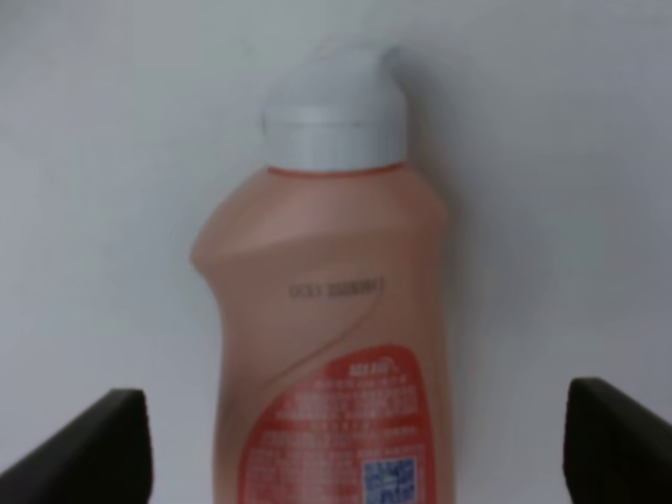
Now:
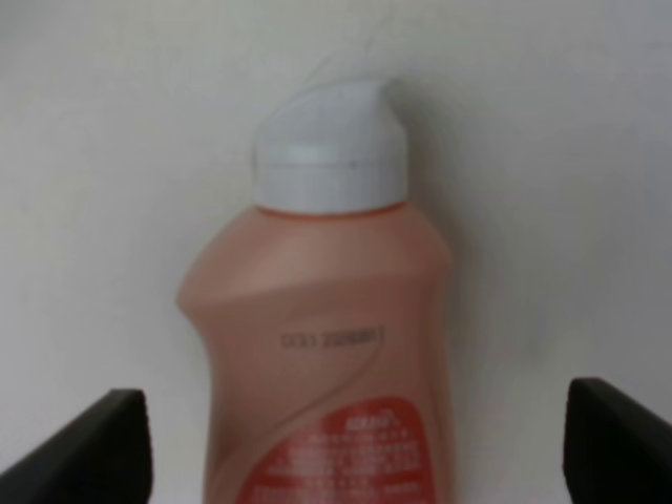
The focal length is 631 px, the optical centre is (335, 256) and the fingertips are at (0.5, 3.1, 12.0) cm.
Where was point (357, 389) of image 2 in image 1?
[360, 337]
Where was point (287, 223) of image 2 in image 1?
[294, 180]
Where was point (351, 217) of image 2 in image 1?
[353, 175]
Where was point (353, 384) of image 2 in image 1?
[355, 332]
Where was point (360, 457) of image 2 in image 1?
[362, 401]
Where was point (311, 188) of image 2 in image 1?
[316, 147]
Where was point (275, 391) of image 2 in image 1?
[282, 338]
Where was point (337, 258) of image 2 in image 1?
[340, 213]
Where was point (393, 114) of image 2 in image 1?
[392, 80]
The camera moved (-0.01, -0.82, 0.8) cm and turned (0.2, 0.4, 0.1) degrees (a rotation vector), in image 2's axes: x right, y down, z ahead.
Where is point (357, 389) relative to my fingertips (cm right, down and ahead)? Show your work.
In image 1: (360, 337)
Lens distortion: small
Corrected for the turn = (360, 337) rotated by (-0.2, -0.4, -0.1) degrees = (356, 339)
Disparity in y = 339 - 389 = -50 px
Pixels from centre = 339 - 256 = 83 px
Depth = (focal length * move down - pixels from centre * move ahead) / disparity = (631 * (-0.82) - 83 * 0.8) / (-50) = (-517.42 - 66.4) / (-50) = -583.82 / (-50) = 11.7 cm
Right of the camera = (x - centre x) * depth / focal length = (357 - 335) * 11.7 / 631 = 0.4 cm
Down from the camera = (y - centre y) * depth / focal length = (389 - 256) * 11.7 / 631 = 2.5 cm
From the fingertips = (right, down, depth) - fingertips = (0.4, 2.5, 11.7) - (0.5, 3.1, 12.0) = (-0.1, -0.6, -0.3) cm
Is that point where the fingertips would close? yes
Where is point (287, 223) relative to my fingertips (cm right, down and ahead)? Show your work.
In image 1: (294, 180)
Lens distortion: small
Corrected for the turn = (294, 180) rotated by (-0.2, -0.4, -0.1) degrees = (289, 182)
Disparity in y = 182 - 223 = -41 px
Pixels from centre = 182 - 256 = -74 px
Depth = (focal length * move down - pixels from centre * move ahead) / disparity = (631 * (-0.82) - (-74) * 0.8) / (-41) = (-517.42 - (-59.2)) / (-41) = -458.22 / (-41) = 11.2 cm
Right of the camera = (x - centre x) * depth / focal length = (287 - 335) * 11.2 / 631 = -0.9 cm
Down from the camera = (y - centre y) * depth / focal length = (223 - 256) * 11.2 / 631 = -0.6 cm
From the fingertips = (right, down, depth) - fingertips = (-0.9, -0.6, 11.2) - (0.5, 3.1, 12.0) = (-1.4, -3.7, -0.8) cm
Is that point where the fingertips would close? no
